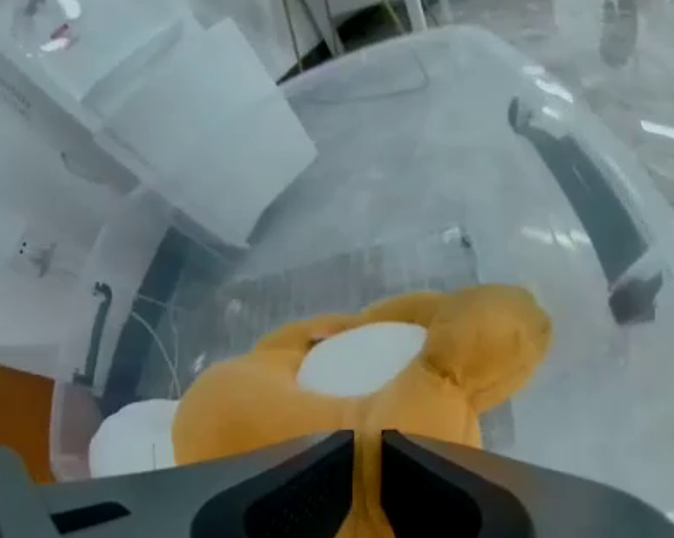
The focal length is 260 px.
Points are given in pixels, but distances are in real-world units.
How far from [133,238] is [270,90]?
50.4 cm

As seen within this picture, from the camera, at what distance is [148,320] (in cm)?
67.8

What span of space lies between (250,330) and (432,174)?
486 millimetres

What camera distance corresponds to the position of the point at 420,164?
0.533 meters

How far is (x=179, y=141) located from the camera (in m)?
0.419

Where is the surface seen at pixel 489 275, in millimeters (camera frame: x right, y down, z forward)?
(225, 6, 347)

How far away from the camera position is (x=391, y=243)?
0.457m

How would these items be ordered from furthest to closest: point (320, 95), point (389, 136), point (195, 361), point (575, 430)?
1. point (320, 95)
2. point (389, 136)
3. point (195, 361)
4. point (575, 430)

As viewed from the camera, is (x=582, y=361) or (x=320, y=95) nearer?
(x=582, y=361)

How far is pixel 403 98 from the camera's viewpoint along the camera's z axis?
70.2cm

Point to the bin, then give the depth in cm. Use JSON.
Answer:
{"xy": [504, 157], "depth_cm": 45.4}

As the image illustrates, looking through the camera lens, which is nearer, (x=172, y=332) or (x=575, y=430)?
(x=575, y=430)

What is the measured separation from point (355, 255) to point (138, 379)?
719 millimetres

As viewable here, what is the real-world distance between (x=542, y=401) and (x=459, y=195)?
1.215 ft

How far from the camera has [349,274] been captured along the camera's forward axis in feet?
1.517

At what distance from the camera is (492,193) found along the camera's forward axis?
421 mm

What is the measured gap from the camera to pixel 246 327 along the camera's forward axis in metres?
0.516

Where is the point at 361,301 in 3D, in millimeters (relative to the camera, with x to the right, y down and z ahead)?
(40, 53, 421)

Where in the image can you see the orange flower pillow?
(386, 365)
